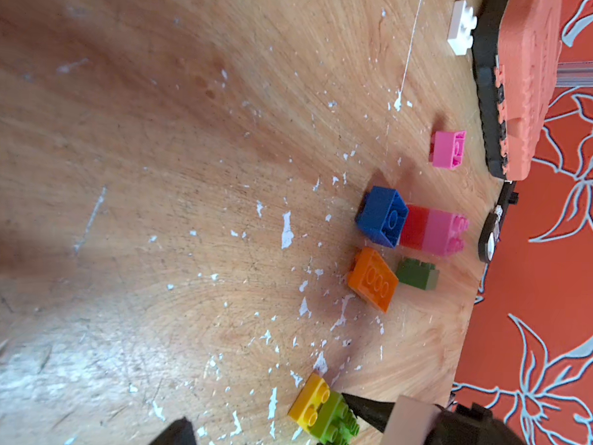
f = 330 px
Q1. To increase the gap between the green brick at (417, 273) and the yellow lego brick at (316, 394) by moving only the green brick at (417, 273), do I sweep it right or left in the image?
A. right
B. left
A1. A. right

Q2. Is this statement false or true: the yellow lego brick at (316, 394) is not to the left of the green brick at (417, 273)?
A. false
B. true
A2. A. false

Q3. If you convert top-origin pixel y to y-up coordinates using y' = height - y, which has the smaller y', the yellow lego brick at (316, 394) or the green brick at (417, 273)?
A. the yellow lego brick
B. the green brick
A3. A. the yellow lego brick

